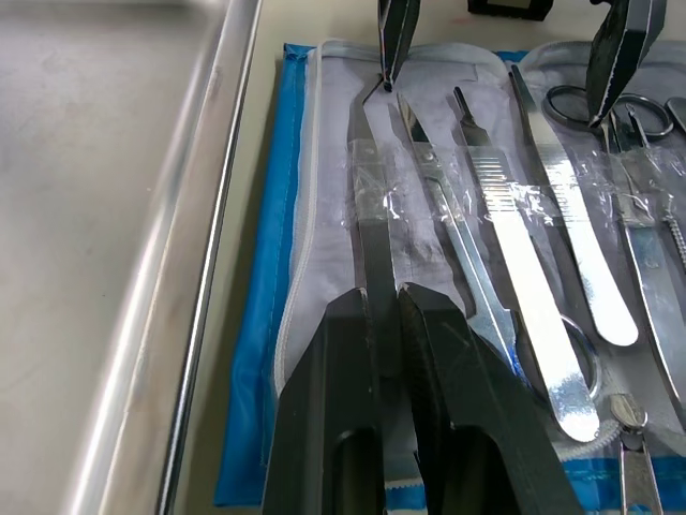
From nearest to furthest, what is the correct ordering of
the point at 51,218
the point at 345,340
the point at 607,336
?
1. the point at 345,340
2. the point at 607,336
3. the point at 51,218

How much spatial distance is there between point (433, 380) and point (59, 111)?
168 mm

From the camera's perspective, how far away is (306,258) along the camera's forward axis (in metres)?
0.12

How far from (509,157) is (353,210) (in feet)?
0.19

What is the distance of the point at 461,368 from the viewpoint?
67 millimetres

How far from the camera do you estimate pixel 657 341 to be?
4.09 inches

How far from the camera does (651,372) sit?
0.10 meters

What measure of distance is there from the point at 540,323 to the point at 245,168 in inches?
4.10

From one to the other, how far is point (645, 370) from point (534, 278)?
0.03 m

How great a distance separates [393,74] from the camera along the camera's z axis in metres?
0.16

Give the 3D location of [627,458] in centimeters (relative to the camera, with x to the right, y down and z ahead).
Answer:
(6.2, 4.4, 9.0)

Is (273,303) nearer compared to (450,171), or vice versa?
(273,303)

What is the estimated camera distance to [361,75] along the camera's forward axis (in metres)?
0.17

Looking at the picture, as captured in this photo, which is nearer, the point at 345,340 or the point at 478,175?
the point at 345,340

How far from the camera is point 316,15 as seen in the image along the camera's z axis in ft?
0.67

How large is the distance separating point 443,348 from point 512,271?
0.173 ft

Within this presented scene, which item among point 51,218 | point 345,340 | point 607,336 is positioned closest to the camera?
point 345,340

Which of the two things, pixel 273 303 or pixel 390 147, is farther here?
pixel 390 147

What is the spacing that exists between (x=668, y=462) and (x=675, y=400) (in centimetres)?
1.4

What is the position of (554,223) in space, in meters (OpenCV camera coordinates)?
(0.062, -0.010, 0.123)

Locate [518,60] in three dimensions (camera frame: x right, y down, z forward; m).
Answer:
(0.073, -0.082, 0.174)

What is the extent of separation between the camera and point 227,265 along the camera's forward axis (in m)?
0.12

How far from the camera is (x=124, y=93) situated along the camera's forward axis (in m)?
0.16
